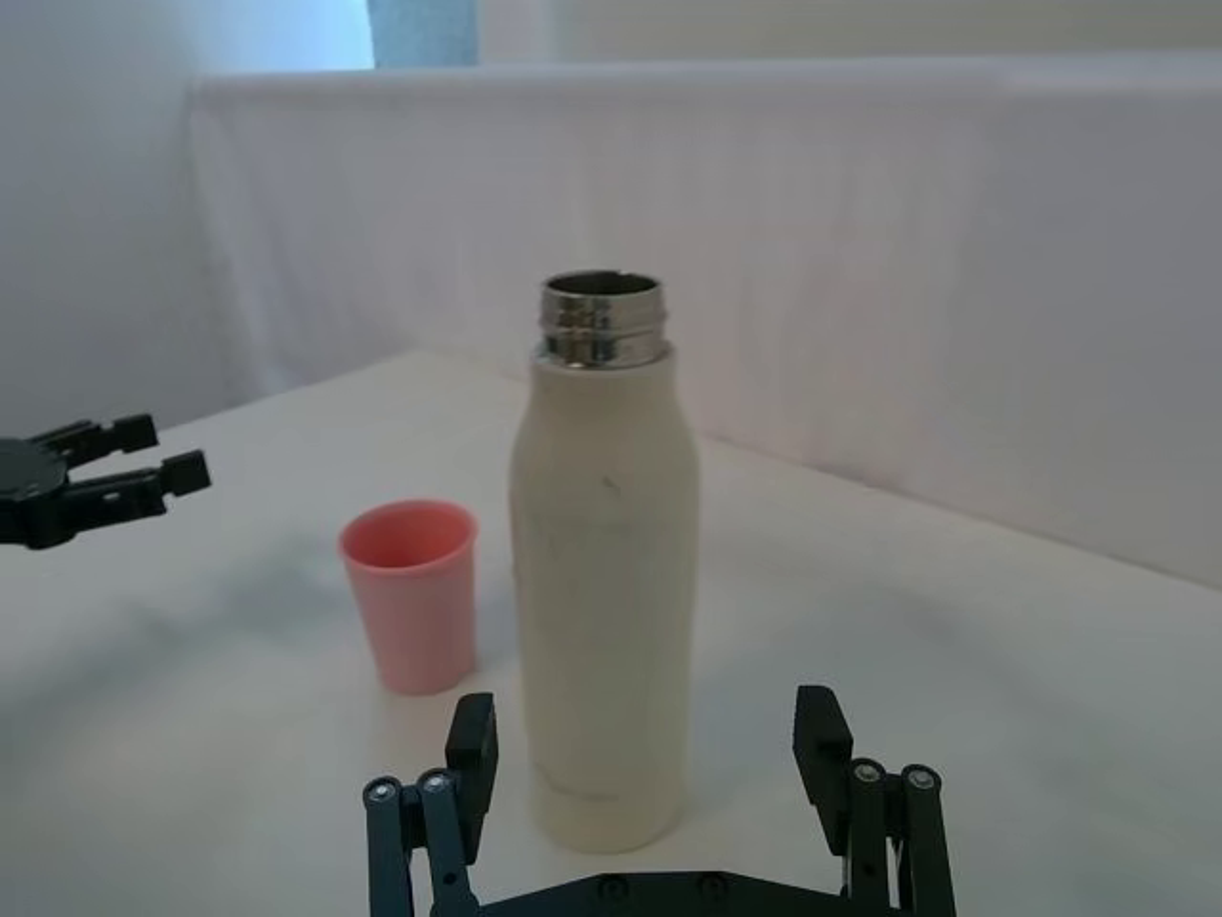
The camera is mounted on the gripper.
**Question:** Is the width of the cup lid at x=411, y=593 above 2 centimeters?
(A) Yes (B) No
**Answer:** (A) Yes

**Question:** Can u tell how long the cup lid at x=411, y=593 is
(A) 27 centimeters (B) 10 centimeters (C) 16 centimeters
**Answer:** (B) 10 centimeters

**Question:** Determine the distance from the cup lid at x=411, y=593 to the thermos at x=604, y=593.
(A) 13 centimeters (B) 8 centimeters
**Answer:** (A) 13 centimeters

